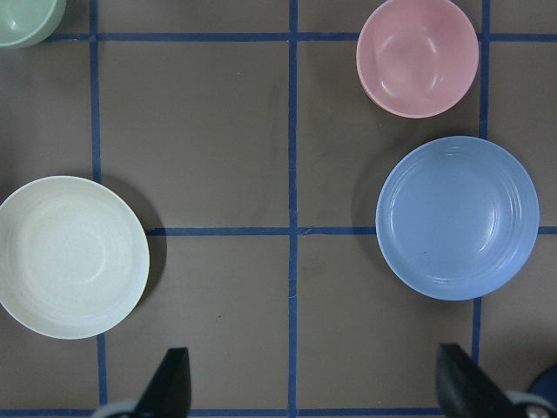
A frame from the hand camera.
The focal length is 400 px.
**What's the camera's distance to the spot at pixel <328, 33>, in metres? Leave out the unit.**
0.498

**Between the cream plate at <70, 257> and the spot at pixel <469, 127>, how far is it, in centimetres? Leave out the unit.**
52.6

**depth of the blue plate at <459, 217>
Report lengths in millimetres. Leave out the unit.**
511

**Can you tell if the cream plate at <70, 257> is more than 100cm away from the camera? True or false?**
False.

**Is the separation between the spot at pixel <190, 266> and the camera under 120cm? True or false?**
True.

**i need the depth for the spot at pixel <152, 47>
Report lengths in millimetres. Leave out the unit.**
498

